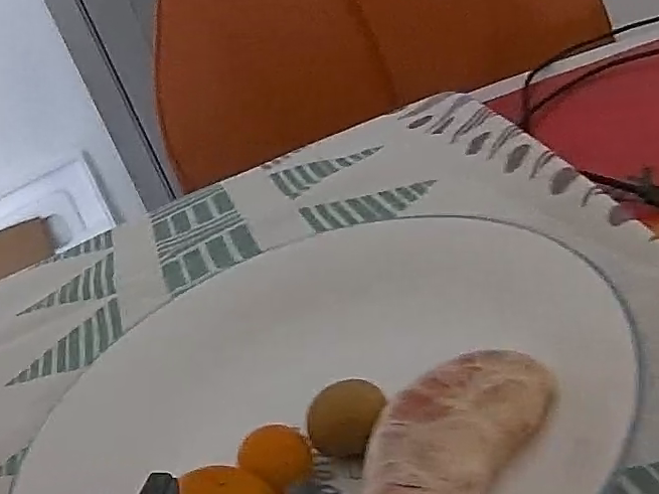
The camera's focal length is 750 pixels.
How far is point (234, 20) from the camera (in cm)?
71.4
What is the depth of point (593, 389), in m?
0.194
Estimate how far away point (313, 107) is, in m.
0.729
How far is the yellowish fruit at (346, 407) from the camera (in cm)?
23.5
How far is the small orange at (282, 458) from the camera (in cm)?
23.6
